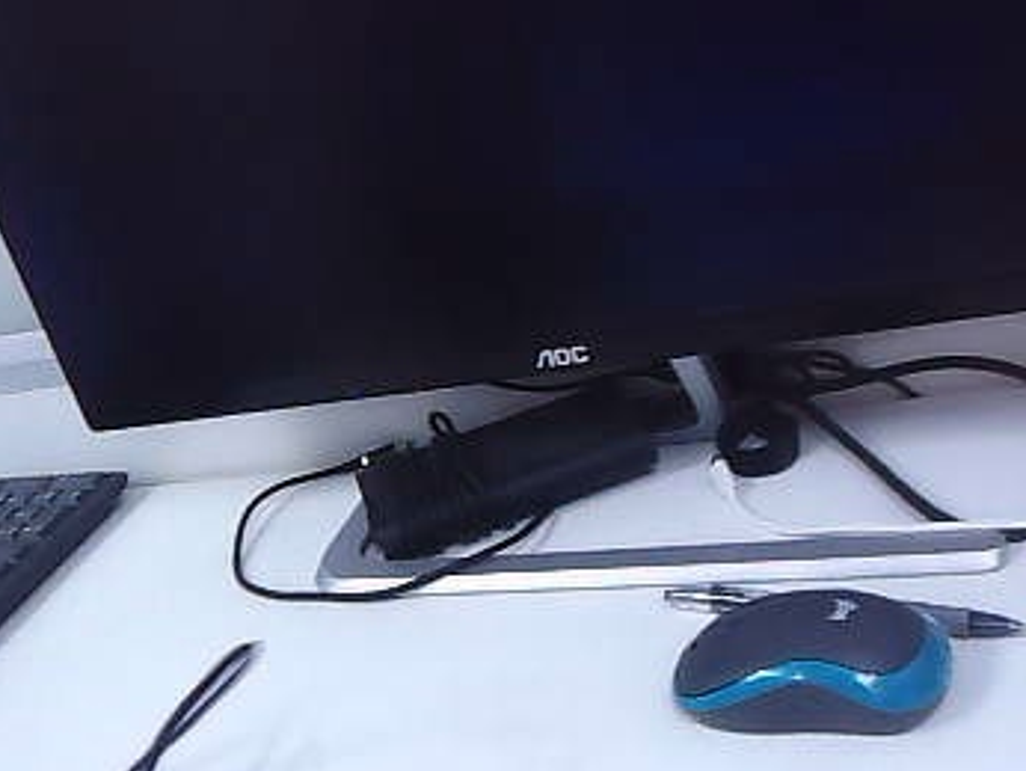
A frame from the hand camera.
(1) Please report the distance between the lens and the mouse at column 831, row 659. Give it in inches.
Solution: About 18.6 inches.
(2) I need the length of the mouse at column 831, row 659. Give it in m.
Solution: About 0.096 metres.
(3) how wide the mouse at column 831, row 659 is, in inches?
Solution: About 2.1 inches.
